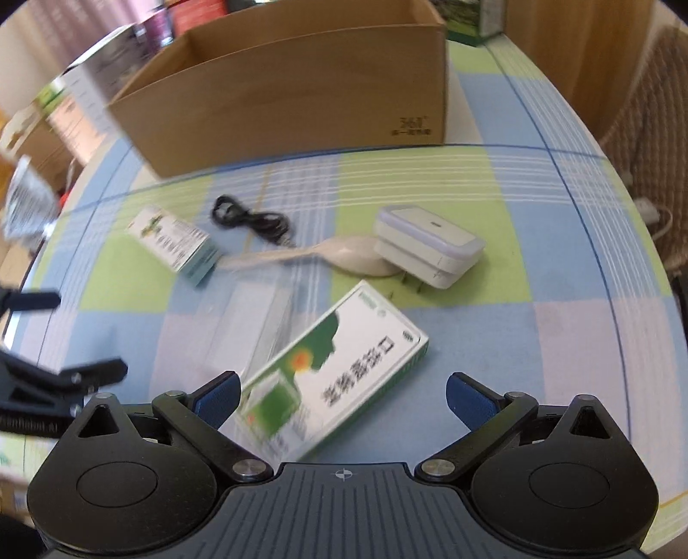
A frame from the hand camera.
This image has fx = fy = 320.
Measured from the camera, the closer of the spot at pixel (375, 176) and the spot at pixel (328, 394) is the spot at pixel (328, 394).
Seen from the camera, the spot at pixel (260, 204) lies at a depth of 11.3 inches.
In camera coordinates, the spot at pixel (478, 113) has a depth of 11.7 inches.
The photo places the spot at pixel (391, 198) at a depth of 10.3 inches.
